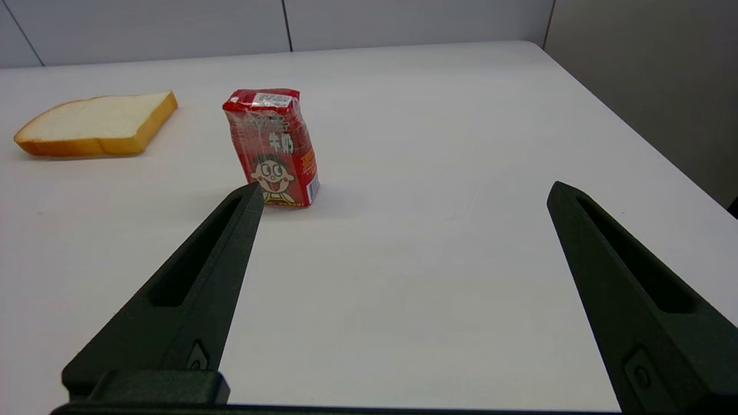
Quick one: depth of the milk at (x=271, y=146) in inches? around 10.1 in
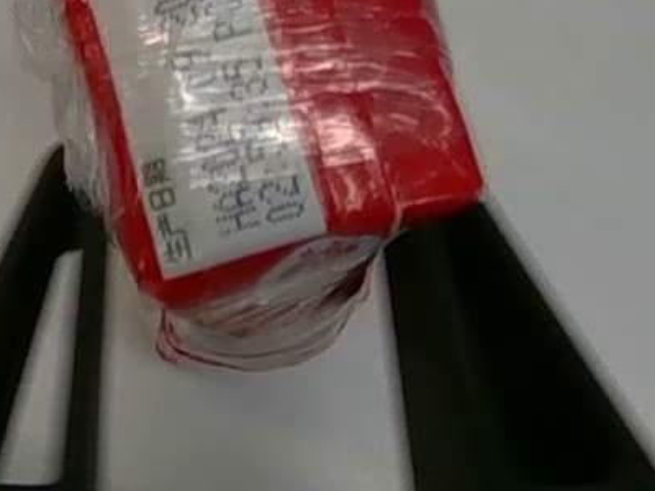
Quick one: depth of the point at (x=298, y=455) in inches? around 6.8 in
